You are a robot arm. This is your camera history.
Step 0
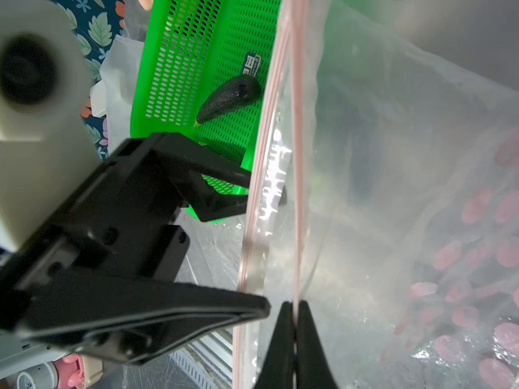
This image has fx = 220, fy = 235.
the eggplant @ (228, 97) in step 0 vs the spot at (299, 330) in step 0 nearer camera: the spot at (299, 330) in step 0
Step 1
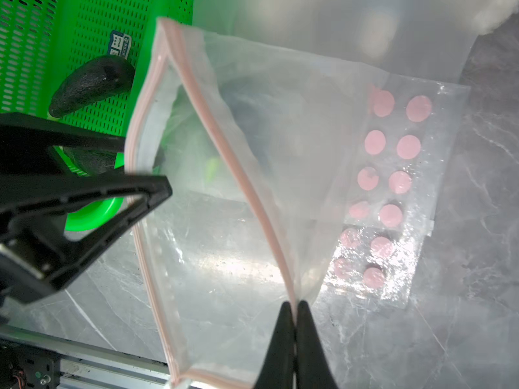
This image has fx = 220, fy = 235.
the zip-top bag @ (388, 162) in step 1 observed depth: 24.2cm
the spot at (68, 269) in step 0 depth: 10.3cm
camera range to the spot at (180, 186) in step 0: 14.6cm
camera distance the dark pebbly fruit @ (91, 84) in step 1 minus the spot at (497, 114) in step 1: 10.2cm
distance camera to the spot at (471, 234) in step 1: 23.6cm
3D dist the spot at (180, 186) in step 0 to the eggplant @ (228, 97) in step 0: 23.5cm
